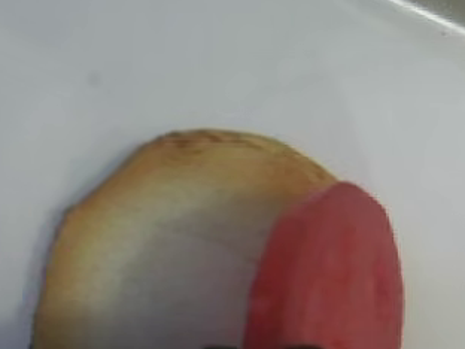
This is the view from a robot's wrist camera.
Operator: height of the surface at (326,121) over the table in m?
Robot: approximately 0.000 meters
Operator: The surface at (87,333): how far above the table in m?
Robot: approximately 0.024 meters
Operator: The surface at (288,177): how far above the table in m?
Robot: approximately 0.017 meters
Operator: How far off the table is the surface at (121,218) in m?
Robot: approximately 0.021 meters
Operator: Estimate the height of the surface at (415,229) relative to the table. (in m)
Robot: approximately 0.000 meters
